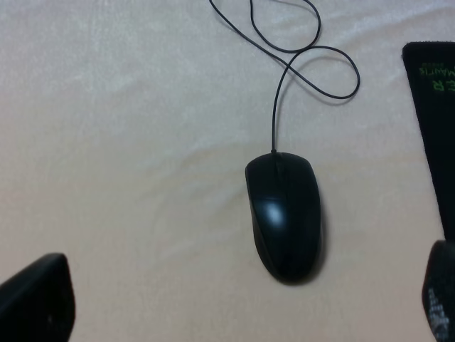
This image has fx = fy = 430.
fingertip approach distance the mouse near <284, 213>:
19.4cm
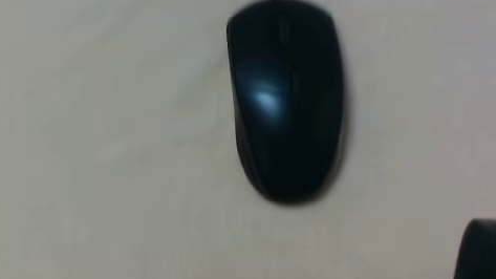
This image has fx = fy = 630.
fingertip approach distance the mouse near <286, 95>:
20.0cm
